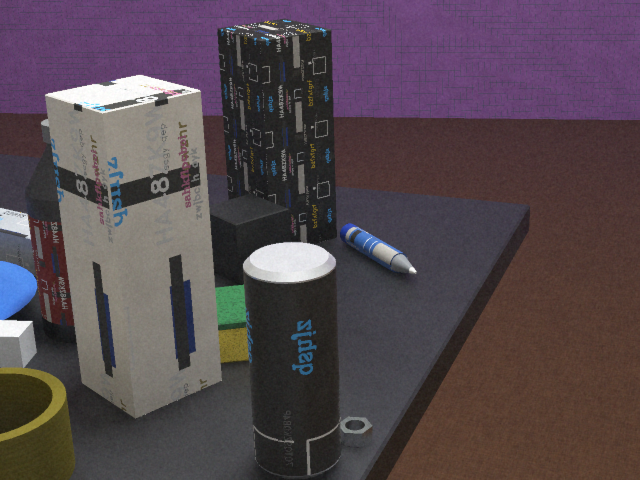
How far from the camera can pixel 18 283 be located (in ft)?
2.881

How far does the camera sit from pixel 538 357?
7.335ft

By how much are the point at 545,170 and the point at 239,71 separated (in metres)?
2.604

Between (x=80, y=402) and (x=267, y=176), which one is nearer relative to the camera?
(x=80, y=402)

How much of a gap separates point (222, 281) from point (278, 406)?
31.0cm

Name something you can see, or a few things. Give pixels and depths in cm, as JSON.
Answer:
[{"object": "can", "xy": [293, 358], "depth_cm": 59.8}, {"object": "nut", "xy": [356, 432], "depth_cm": 65.9}]

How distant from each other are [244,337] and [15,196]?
0.477 meters

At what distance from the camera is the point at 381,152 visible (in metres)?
3.648

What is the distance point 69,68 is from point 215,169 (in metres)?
1.038

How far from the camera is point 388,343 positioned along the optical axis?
31.18 inches

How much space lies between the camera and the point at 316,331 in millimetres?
596

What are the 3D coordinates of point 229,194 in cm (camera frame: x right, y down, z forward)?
(-8.5, -4.3, 100.1)

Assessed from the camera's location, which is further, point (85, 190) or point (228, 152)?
point (228, 152)

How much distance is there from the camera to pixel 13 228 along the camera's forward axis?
941 mm

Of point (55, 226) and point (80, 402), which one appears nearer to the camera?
point (80, 402)

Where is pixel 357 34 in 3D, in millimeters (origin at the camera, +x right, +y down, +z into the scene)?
(140, -770, 3976)

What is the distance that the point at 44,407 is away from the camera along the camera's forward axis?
66.4 cm

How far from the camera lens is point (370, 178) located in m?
3.387
